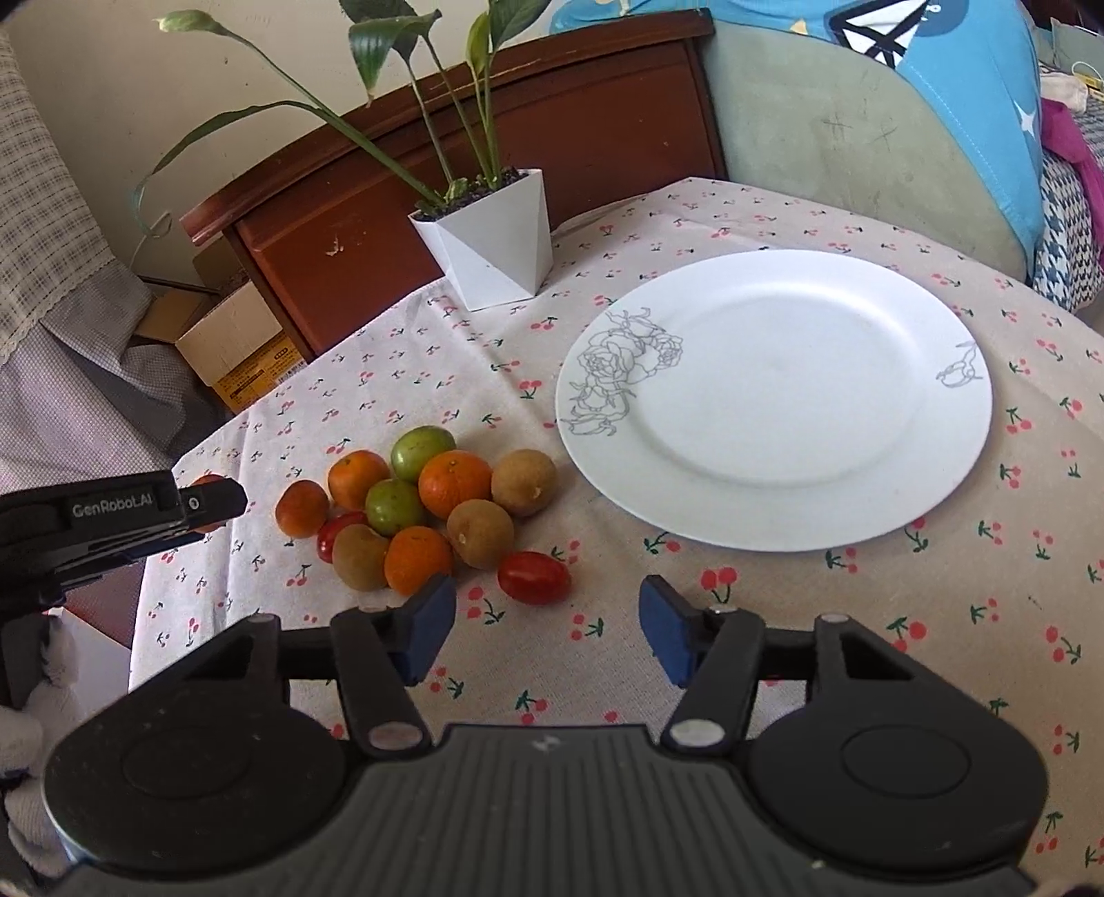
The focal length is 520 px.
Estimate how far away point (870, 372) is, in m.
0.20
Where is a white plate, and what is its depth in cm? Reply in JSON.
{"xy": [784, 400], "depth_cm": 20.6}
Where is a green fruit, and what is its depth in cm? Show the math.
Pixel: (423, 444)
Edge pixels: (394, 472), (443, 429)
Size in the image = √((443 - 394)² + (472 - 429)²) = 65 px
Actual size ≈ 3.1 cm
Depth = focal length · actual size / size in the image = 520 · 3.1 / 65 = 24.8 cm
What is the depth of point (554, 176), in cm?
40.6
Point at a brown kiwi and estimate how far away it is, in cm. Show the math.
Pixel: (481, 530)
Edge pixels: (459, 556), (502, 508)
Size in the image = √((502 - 459)² + (556 - 508)²) = 64 px
Actual size ≈ 2.5 cm
Depth = focal length · actual size / size in the image = 520 · 2.5 / 64 = 20.3 cm
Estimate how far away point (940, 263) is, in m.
0.23
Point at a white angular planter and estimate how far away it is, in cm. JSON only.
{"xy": [492, 247], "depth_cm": 33.0}
